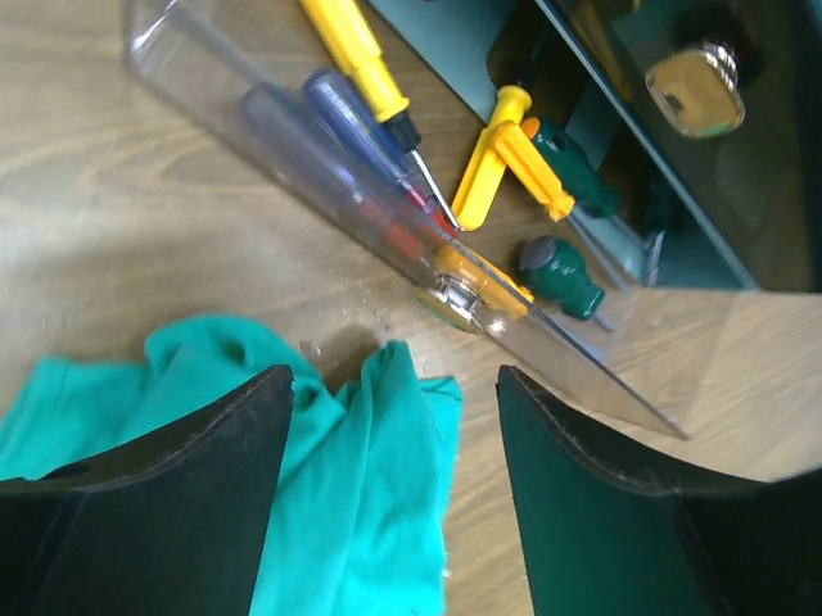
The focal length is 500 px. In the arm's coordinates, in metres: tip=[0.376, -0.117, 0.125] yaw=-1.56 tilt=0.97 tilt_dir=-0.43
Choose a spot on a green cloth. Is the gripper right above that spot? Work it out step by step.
Green cloth: pixel (355, 546)
Spot straight below the gripper: (291, 349)
Error right in the picture ≈ 0.011 m
Error up in the picture ≈ -0.076 m
Picture right, in the arm's axes = (cos(yaw), sin(yaw)) = (cos(-1.56), sin(-1.56)) = (0.011, -1.000)
Picture up, in the arm's axes = (-sin(yaw), cos(yaw)) = (1.000, 0.011)
Move = error right × picture right + error up × picture up = 0.011 × (0.011, -1.000) + (-0.076) × (1.000, 0.011) = (-0.076, -0.012) m
Goal = tip + move = (0.376, -0.117) + (-0.076, -0.012) = (0.300, -0.129) m
Distance to move = √((-0.076)² + (-0.012)²) = 0.077 m
Lined up (within 0.02 m)? 0.077 ≥ 0.02, so no
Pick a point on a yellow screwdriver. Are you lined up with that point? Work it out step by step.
Yellow screwdriver: pixel (341, 25)
Spot straight below the gripper: (291, 349)
Error right in the picture ≈ 0.017 m
Error up in the picture ≈ 0.142 m
Picture right, in the arm's axes = (cos(yaw), sin(yaw)) = (cos(-1.56), sin(-1.56)) = (0.011, -1.000)
Picture up, in the arm's axes = (-sin(yaw), cos(yaw)) = (1.000, 0.011)
Move = error right × picture right + error up × picture up = 0.017 × (0.011, -1.000) + 0.142 × (1.000, 0.011) = (0.142, -0.015) m
Goal = tip + move = (0.376, -0.117) + (0.142, -0.015) = (0.518, -0.132) m
Distance to move = √(0.142² + (-0.015)²) = 0.143 m
Lined up (within 0.02 m)? 0.143 ≥ 0.02, so no
